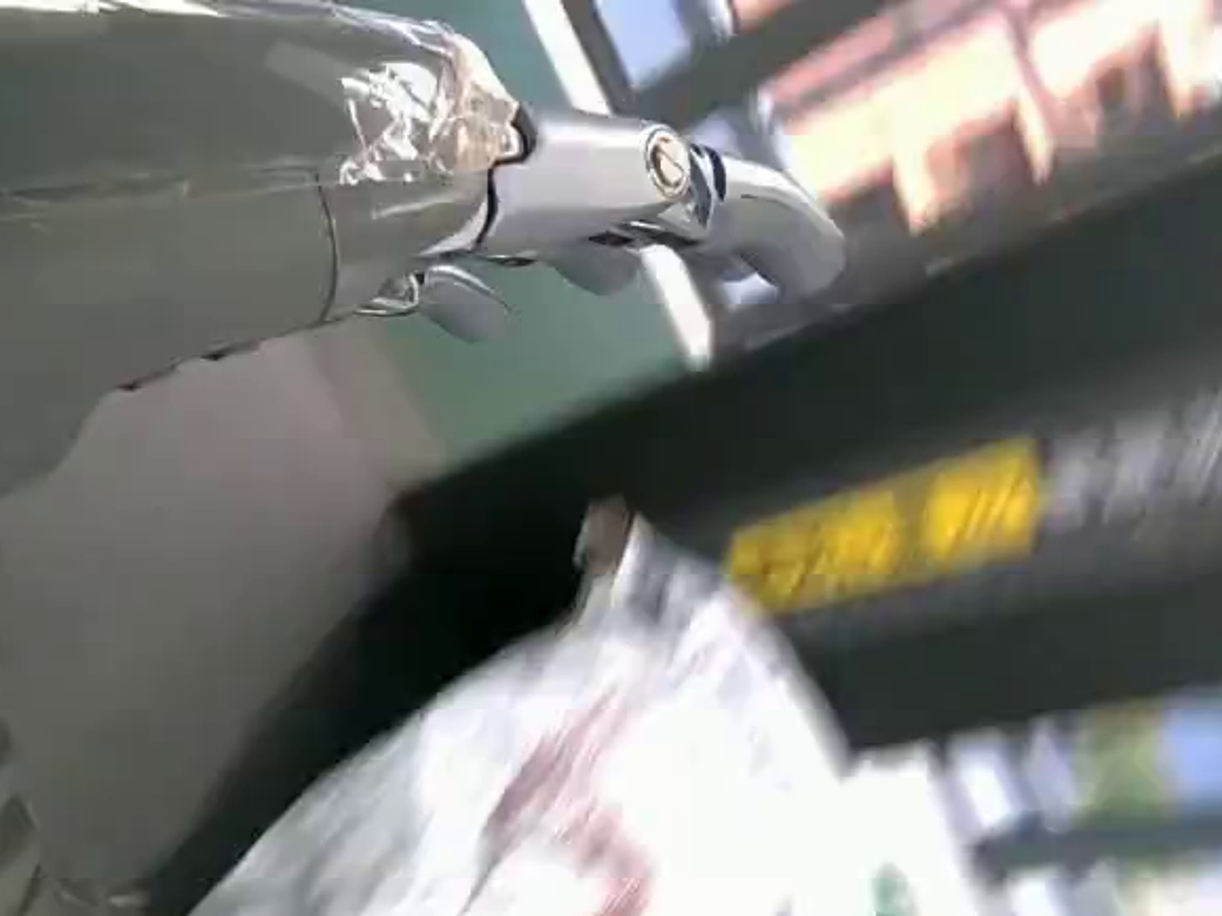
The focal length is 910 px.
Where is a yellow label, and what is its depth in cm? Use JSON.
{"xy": [912, 528], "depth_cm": 23.0}
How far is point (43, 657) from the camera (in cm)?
20.1
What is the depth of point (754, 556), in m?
0.254
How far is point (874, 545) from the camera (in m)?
0.236
